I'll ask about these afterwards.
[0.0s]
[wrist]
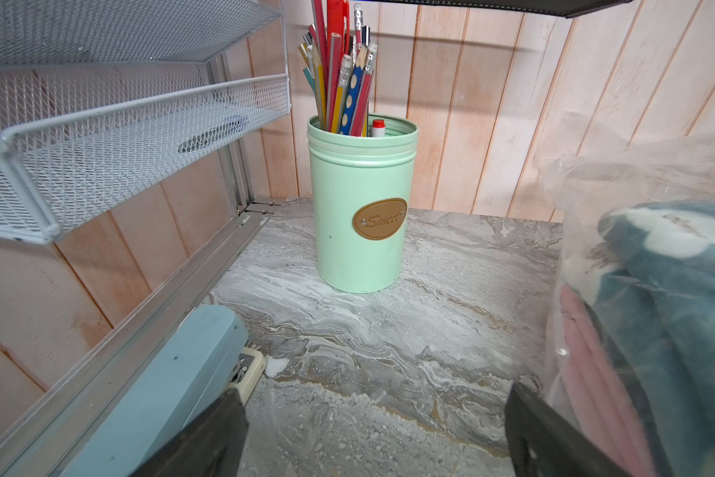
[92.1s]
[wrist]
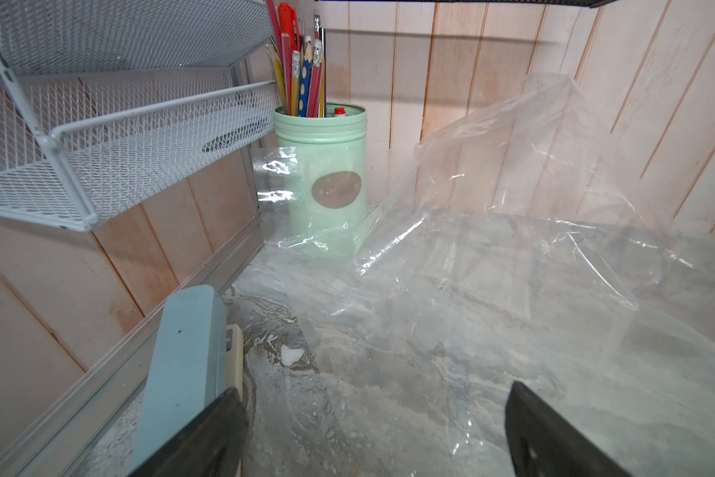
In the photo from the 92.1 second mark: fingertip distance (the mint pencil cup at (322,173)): 23 cm.
